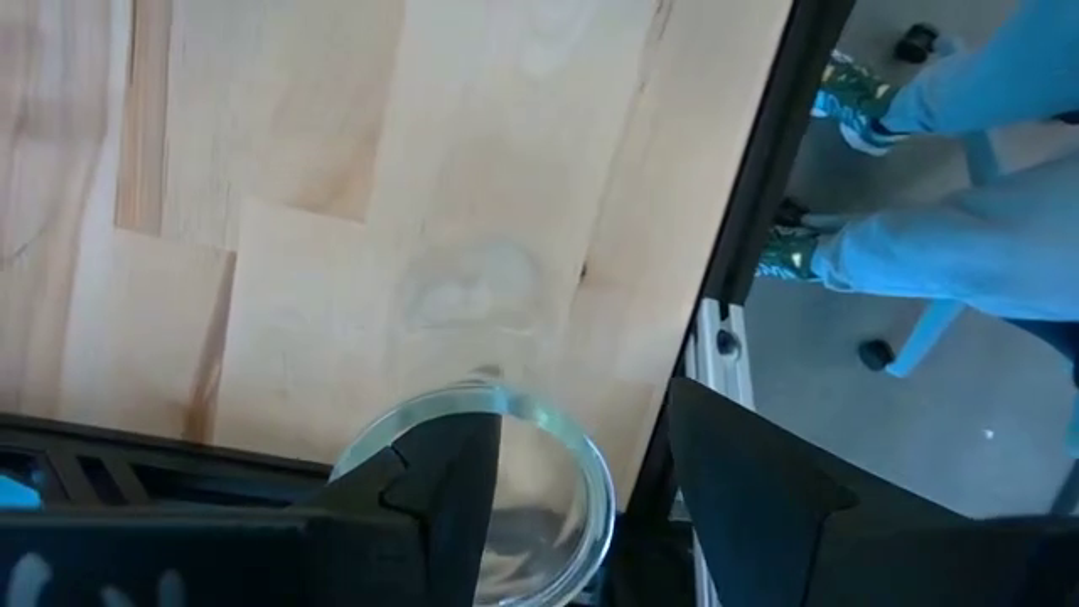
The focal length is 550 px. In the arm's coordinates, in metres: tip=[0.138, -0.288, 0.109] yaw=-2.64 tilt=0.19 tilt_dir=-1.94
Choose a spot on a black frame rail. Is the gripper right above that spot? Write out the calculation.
Black frame rail: pixel (757, 220)
Spot straight below the gripper: (527, 289)
Error right in the image ≈ 0.097 m
Error up in the image ≈ 0.028 m
Image right, in the arm's axes = (cos(yaw), sin(yaw)) = (cos(-2.64), sin(-2.64)) = (-0.877, -0.481)
Image up, in the arm's axes = (-sin(yaw), cos(yaw)) = (0.481, -0.877)
Move = error right * image right + error up * image up = 0.097 * (-0.877, -0.481) + 0.028 * (0.481, -0.877) = (-0.072, -0.071) m
Goal = tip + move = (0.138, -0.288) + (-0.072, -0.071) = (0.066, -0.359) m
Distance to move = sqrt((-0.072)^2 + (-0.071)^2) = 0.101 m
Lined up (within 0.02 m)? 0.101 >= 0.02, so no
